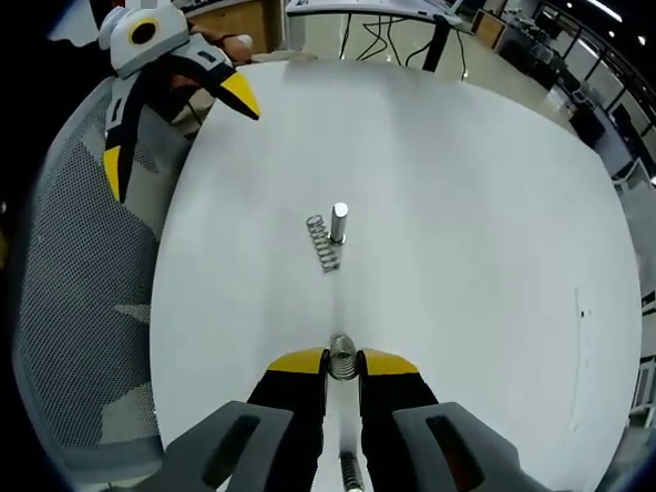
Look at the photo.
How far off is the small spring at 342,356 from whoever took this picture?

4.5 in

Give the 3D distance separating the spot at pixel 431,203 and the small spring at 342,356.

7.7 in

Give me the direct distance from the spot at pixel 458,95 to the spot at pixel 540,245.

12.0 in

Would you say the spot at pixel 504,252 sits under 3 in away from the camera? (yes/no)

No

Guess how far the spot at pixel 228,227 is from the lens.

8.9 in

Which is at less depth: the spot at pixel 431,203 or the spot at pixel 458,95?

The spot at pixel 431,203

Determine whether the spot at pixel 359,236 is positioned farther from the camera than the spot at pixel 362,61. (yes/no)

No

